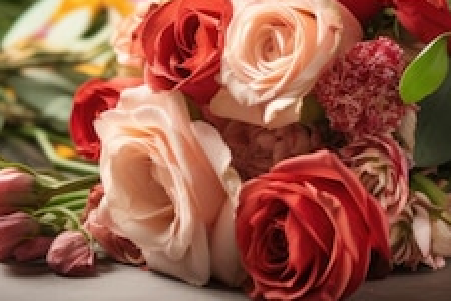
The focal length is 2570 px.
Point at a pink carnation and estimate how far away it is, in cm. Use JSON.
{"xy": [365, 89], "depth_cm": 116.1}
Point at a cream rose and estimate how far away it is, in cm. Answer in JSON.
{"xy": [169, 187], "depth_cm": 115.9}
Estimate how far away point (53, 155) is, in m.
1.409
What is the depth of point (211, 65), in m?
1.162
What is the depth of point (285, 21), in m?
1.157
